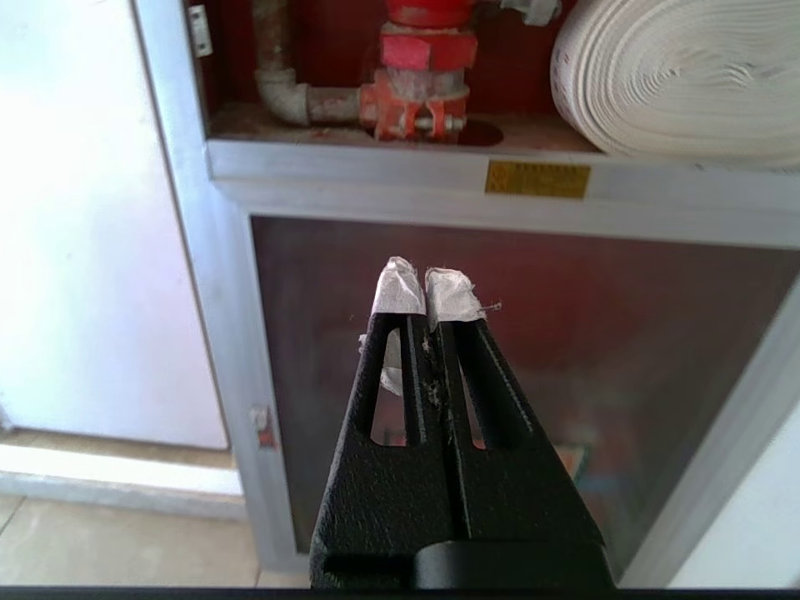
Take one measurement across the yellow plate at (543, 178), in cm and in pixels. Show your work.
True span ~ 9.3 cm
Opposite edges: (485, 175), (588, 182)
Span in the image = sqrt((588 - 485)**2 + (182 - 175)**2) = 103 px
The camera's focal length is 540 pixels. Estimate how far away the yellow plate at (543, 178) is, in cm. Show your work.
Depth = focal length * true span / span in the image = 540 * 9.3 / 103 = 48.8 cm
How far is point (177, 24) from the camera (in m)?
0.445
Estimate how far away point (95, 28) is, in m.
0.666
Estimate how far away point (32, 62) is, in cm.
69.8
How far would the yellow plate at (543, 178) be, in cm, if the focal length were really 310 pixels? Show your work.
Depth = focal length * true span / span in the image = 310 * 9.3 / 103 = 28.0 cm
